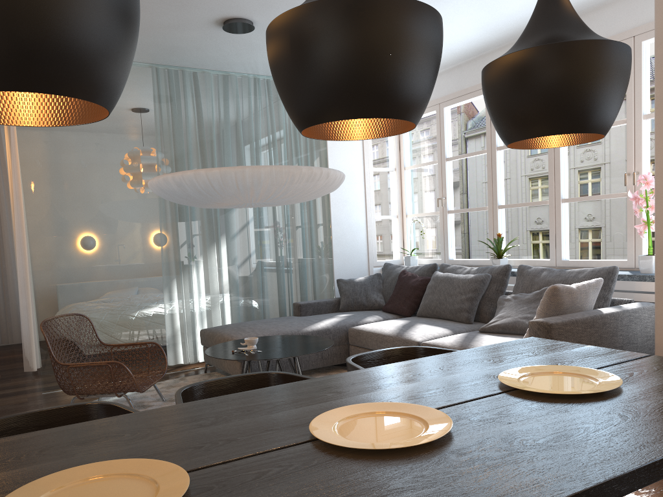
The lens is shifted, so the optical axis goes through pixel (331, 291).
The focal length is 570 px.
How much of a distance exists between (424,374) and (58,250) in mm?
3866

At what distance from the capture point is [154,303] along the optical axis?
5186 millimetres

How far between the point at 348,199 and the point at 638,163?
2.88 meters

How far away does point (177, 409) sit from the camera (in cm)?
169

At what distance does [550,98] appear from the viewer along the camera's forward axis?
5.04 feet

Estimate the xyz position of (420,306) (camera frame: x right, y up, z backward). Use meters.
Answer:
(0.78, -0.13, -4.99)

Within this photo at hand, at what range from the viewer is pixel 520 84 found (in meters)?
1.56

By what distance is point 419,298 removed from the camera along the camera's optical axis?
16.8 ft

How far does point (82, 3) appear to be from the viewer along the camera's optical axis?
2.91 feet

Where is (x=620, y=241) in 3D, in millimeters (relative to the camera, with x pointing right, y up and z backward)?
(28757, 5024, -56954)

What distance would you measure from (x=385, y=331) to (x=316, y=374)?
791 mm

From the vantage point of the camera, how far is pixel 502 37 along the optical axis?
4884 millimetres

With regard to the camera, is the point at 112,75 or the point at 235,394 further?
the point at 235,394

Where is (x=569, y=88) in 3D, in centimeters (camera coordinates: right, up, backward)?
(63, 54, -151)

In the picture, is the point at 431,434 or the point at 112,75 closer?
the point at 112,75

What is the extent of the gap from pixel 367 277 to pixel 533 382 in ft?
13.3

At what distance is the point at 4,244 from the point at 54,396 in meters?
3.38

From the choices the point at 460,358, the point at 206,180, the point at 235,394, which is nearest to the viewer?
the point at 235,394

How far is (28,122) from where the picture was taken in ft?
3.73

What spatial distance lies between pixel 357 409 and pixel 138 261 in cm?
401

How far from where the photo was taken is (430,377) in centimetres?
192

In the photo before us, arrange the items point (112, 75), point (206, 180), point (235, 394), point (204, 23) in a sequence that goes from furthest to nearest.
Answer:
point (204, 23) → point (206, 180) → point (235, 394) → point (112, 75)

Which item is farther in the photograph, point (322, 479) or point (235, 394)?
point (235, 394)
